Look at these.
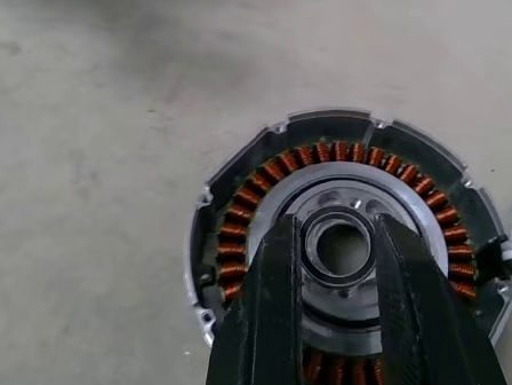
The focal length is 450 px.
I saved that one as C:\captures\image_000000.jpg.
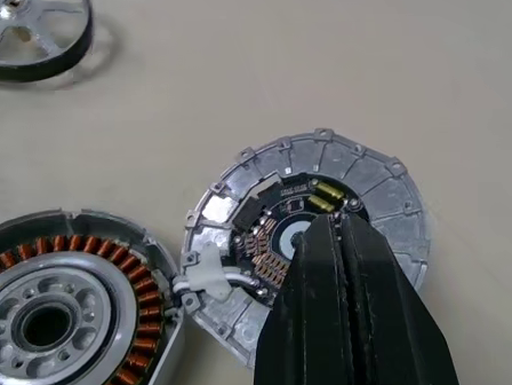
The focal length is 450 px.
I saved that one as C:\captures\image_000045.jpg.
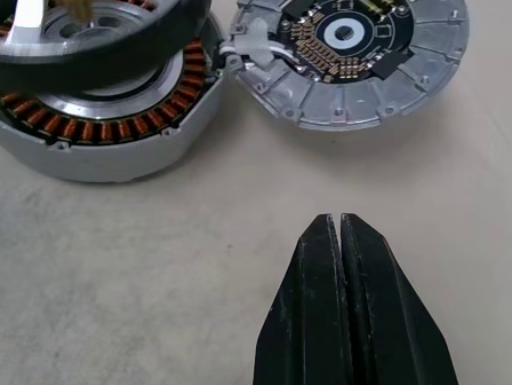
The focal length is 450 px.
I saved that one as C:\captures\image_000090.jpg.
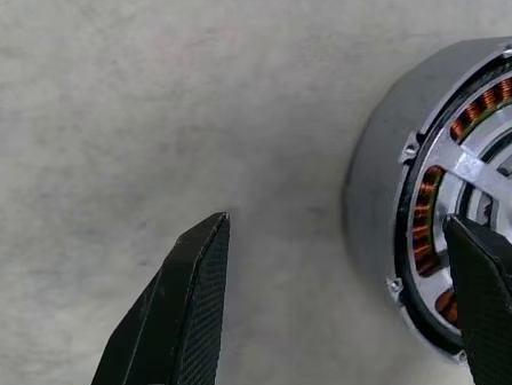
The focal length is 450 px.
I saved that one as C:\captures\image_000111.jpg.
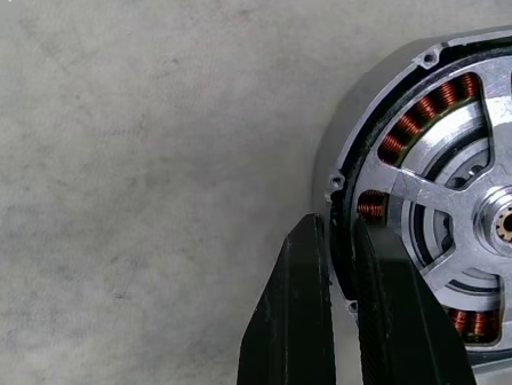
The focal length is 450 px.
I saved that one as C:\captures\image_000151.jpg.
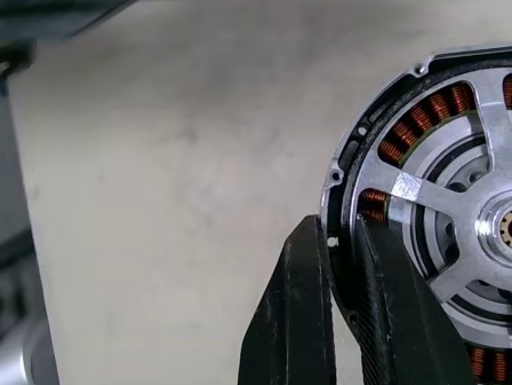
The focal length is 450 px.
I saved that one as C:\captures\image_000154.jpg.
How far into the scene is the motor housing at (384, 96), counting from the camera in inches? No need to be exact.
4 in
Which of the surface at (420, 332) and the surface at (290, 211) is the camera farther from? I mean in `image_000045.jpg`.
The surface at (290, 211)
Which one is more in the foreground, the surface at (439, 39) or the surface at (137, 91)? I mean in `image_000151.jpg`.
The surface at (137, 91)
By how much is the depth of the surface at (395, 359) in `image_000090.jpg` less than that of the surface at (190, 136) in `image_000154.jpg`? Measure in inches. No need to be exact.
4 in
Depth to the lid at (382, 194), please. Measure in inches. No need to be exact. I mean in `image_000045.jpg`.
6 in
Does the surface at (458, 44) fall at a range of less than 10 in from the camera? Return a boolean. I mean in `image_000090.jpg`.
True
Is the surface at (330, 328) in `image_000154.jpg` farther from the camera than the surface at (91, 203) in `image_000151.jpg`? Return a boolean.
False
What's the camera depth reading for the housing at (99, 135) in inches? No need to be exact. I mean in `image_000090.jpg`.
6 in
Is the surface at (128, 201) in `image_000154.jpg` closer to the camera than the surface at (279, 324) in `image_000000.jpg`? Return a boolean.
False
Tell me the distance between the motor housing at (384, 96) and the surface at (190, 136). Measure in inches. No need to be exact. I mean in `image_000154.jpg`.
3 in
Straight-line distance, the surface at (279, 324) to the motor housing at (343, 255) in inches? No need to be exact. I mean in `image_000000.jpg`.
2 in
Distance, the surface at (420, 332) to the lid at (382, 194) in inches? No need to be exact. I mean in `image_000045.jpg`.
3 in
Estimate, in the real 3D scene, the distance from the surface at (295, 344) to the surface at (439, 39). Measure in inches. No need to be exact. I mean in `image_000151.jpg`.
4 in
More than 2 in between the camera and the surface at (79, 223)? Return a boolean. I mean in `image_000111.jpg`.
True
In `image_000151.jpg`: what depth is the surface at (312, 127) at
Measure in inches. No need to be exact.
5 in
